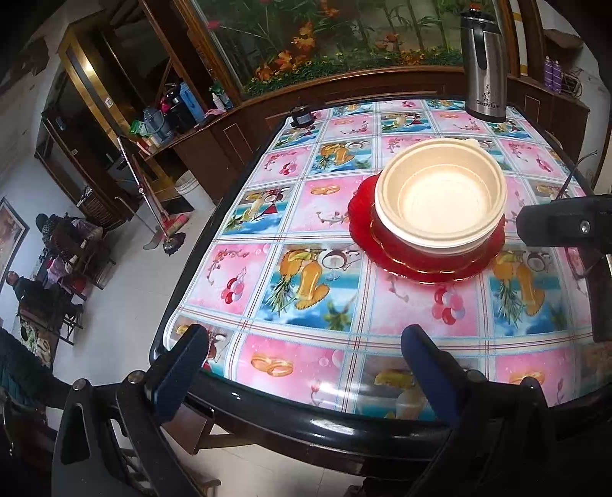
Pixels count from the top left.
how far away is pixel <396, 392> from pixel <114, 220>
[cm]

Close to 445.6 cm.

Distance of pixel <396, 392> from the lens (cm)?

It's about 19.7 cm away.

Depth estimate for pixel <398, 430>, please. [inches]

It's roughly 6.7 in from the lens.

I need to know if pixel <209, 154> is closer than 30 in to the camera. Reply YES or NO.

NO

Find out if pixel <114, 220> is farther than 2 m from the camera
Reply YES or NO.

YES

